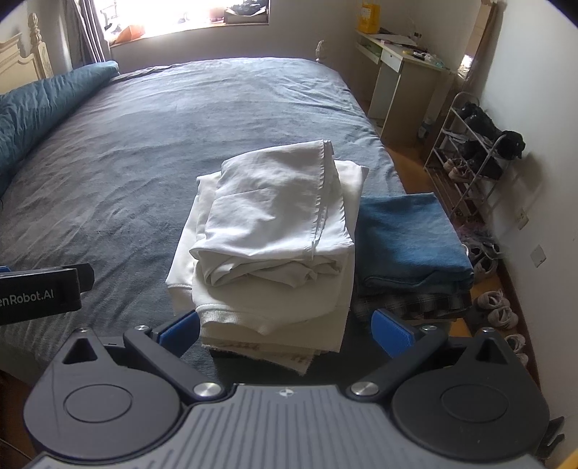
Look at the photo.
Q: Range to the desk at (401, 76), in cm? Digits only.
A: 125.7
Q: Where along the depth axis is the folded blue garment at (405, 238), counting from the camera, in cm? Digits only.
A: 46.9
Q: i need the depth for the dark grey bed at (145, 144)
I need it in cm. Digits only.
A: 74.7
Q: How far does the camera sit from point (205, 362), in cm? Digits only.
A: 43.4
Q: Let me know the depth of the shoe rack at (473, 148). I need it in cm. Digits only.
A: 110.4
Q: Depth check: which is nearer the camera, point (267, 340) or point (201, 438)?
A: point (201, 438)
Q: Report the depth value at point (247, 288). I need it in cm. Digits only.
A: 30.6
Q: Is point (429, 64) set back farther from the camera than point (327, 31)? Return a boolean.
A: False
